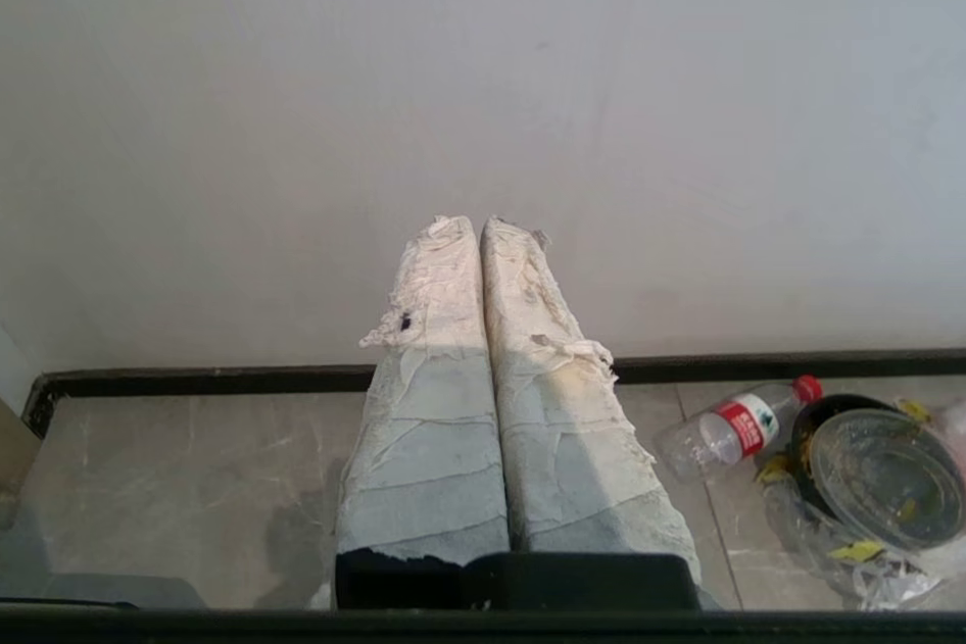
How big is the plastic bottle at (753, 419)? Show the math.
Actual span ≈ 21.0 cm
Edge pixels: (667, 463), (819, 386)
Apparent span = √((819 - 667)² + (463 - 386)²) = 170 px
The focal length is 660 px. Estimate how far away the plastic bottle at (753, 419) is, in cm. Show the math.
Depth = focal length · actual span / apparent span = 660 · 21.0 / 170 = 81.5 cm
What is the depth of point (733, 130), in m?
0.579
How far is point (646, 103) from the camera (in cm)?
55.7
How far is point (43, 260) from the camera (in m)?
0.686
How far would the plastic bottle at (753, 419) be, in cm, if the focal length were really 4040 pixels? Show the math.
Depth = focal length · actual span / apparent span = 4040 · 21.0 / 170 = 499.1 cm
